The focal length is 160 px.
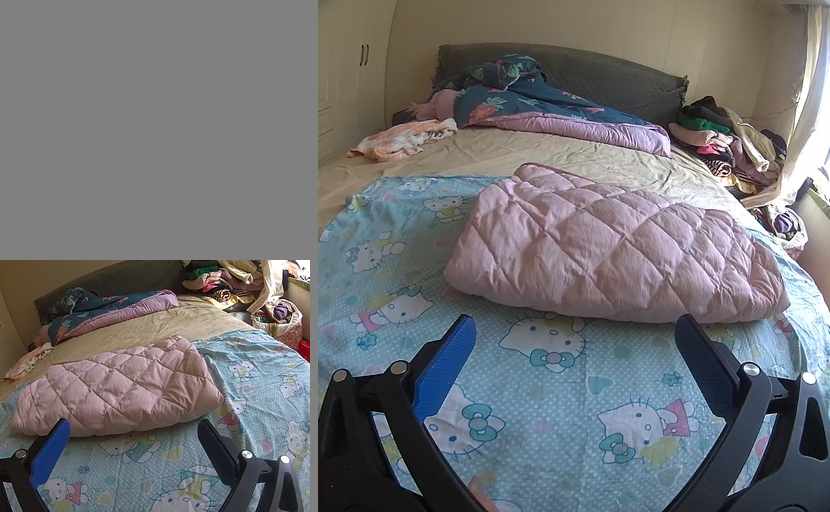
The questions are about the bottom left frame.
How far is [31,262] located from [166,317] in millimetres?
2438

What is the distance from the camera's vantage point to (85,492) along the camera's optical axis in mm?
228

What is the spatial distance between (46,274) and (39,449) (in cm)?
267.9

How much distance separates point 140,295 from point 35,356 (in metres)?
1.059

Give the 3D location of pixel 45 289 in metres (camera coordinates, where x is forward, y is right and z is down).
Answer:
(1.620, -1.618, -1.458)

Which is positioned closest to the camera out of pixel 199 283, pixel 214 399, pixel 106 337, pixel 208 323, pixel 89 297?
pixel 214 399

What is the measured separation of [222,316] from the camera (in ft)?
2.629

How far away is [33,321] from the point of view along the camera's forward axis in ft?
6.144

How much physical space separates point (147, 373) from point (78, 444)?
238mm

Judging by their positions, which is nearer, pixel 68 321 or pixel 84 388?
pixel 84 388

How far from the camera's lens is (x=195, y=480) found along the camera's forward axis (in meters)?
0.226

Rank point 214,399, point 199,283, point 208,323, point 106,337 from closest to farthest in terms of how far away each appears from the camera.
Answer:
1. point 214,399
2. point 208,323
3. point 106,337
4. point 199,283

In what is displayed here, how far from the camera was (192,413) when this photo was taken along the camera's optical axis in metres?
0.291

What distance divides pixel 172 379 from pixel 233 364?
0.244 metres

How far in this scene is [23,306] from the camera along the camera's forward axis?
1.670m

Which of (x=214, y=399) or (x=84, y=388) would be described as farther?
(x=84, y=388)

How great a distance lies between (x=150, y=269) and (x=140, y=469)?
6.792ft

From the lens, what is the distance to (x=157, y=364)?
0.372 meters

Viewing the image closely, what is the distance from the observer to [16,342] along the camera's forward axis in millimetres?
1921

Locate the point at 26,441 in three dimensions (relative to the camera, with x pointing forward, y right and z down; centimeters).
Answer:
(35.0, -39.3, 18.3)

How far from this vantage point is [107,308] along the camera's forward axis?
123.3 centimetres

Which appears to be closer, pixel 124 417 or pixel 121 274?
pixel 124 417

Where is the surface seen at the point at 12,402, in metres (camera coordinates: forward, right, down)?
(0.534, -0.681, 0.096)
